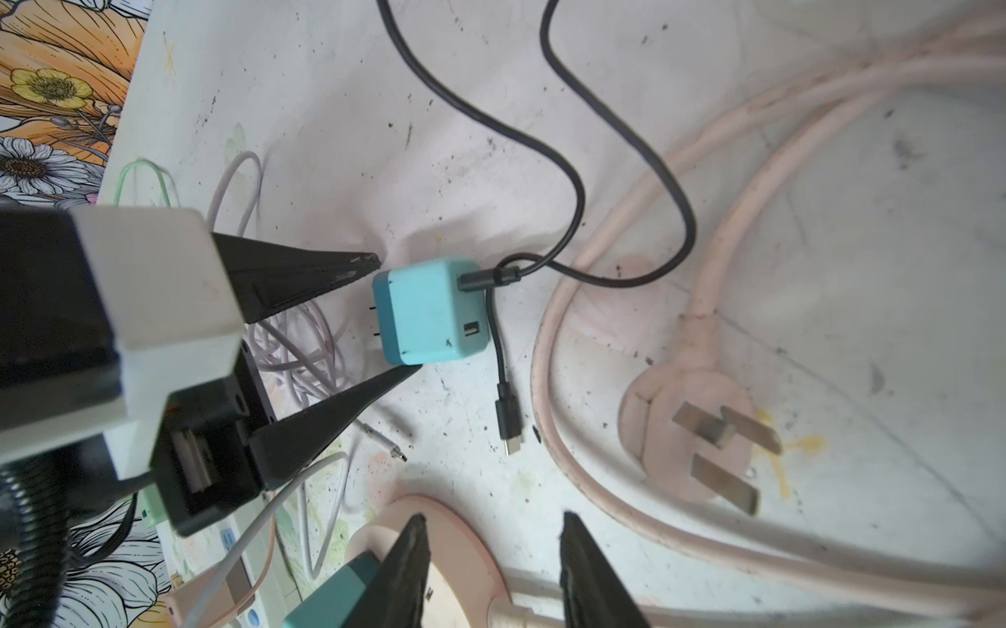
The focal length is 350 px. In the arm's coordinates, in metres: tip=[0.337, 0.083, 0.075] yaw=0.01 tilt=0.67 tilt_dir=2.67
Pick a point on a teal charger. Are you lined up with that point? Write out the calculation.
Teal charger: at (431, 319)
Where the gripper would land if lowered straight down: (566, 449)
Offset right in the picture ~ -0.055 m
Offset up in the picture ~ 0.045 m
Picture right, in the arm's axes = (cos(yaw), sin(yaw)) = (cos(0.01), sin(0.01)) = (1.000, 0.010)
Picture up, in the arm's axes = (-sin(yaw), cos(yaw)) = (-0.010, 1.000)
Move = offset right * picture right + offset up * picture up = -0.055 * (1.000, 0.010) + 0.045 * (-0.010, 1.000) = (-0.055, 0.044) m
Target = tip + move = (0.337, 0.083) + (-0.055, 0.044) = (0.282, 0.127) m
Distance to move = sqrt((-0.055)**2 + 0.044**2) = 0.070 m
Lined up (within 0.02 m)? 0.070 >= 0.02, so no
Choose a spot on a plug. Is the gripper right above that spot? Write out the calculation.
Plug: at (689, 430)
Where the gripper would land if lowered straight down: (566, 449)
Offset right in the picture ~ 0.041 m
Offset up in the picture ~ 0.026 m
Picture right, in the arm's axes = (cos(yaw), sin(yaw)) = (cos(0.01), sin(0.01)) = (1.000, 0.010)
Picture up, in the arm's axes = (-sin(yaw), cos(yaw)) = (-0.010, 1.000)
Move = offset right * picture right + offset up * picture up = 0.041 * (1.000, 0.010) + 0.026 * (-0.010, 1.000) = (0.041, 0.026) m
Target = tip + move = (0.337, 0.083) + (0.041, 0.026) = (0.378, 0.109) m
Distance to move = sqrt(0.041**2 + 0.026**2) = 0.049 m
Lined up (within 0.02 m)? 0.049 >= 0.02, so no
